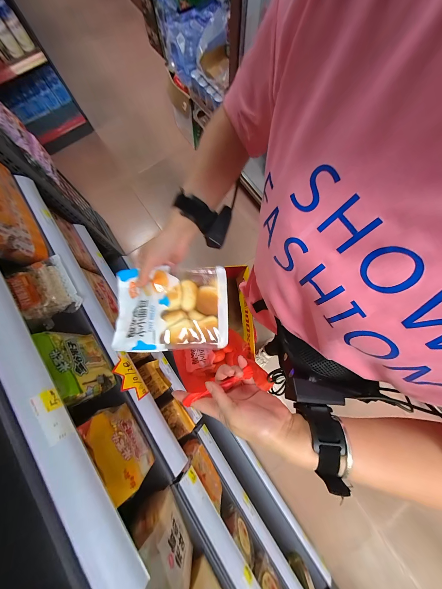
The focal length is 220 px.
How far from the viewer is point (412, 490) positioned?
21.5 cm

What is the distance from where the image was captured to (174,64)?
1430 millimetres

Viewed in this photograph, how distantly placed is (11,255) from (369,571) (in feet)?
6.82

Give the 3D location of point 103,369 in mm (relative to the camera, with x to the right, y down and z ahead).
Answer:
(-250, 160, 462)

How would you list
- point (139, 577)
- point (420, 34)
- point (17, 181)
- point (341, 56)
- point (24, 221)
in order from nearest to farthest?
point (420, 34)
point (341, 56)
point (139, 577)
point (24, 221)
point (17, 181)

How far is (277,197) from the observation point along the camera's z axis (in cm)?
20.3

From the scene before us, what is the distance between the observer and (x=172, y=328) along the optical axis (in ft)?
1.13

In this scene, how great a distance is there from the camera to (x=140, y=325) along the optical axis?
13.54 inches

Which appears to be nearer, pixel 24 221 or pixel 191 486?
pixel 191 486

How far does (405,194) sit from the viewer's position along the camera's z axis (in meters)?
0.14

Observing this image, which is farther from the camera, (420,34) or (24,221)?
(24,221)

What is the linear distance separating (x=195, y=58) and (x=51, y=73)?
1271mm

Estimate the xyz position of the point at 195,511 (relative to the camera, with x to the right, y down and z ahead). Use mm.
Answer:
(-50, 432, 431)

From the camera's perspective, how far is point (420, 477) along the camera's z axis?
0.21 m

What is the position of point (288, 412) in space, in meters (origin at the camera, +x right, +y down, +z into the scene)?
(0.082, 0.145, 0.266)

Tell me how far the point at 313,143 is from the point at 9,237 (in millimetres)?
596

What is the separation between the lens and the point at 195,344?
1.121 ft

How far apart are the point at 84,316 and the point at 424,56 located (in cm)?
61.5

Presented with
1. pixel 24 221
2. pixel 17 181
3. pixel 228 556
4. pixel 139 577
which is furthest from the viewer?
pixel 17 181

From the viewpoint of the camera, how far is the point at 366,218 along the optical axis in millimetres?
158

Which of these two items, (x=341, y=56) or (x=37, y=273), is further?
(x=37, y=273)

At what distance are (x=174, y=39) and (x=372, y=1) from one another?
6.301 ft

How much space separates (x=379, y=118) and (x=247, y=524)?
93.2cm
